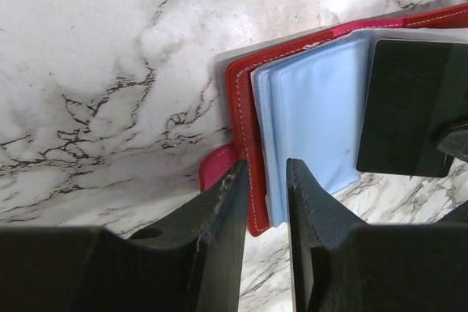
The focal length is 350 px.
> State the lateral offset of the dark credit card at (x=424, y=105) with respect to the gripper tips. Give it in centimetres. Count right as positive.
+7.9
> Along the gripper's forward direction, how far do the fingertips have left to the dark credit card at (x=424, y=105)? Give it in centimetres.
4.1
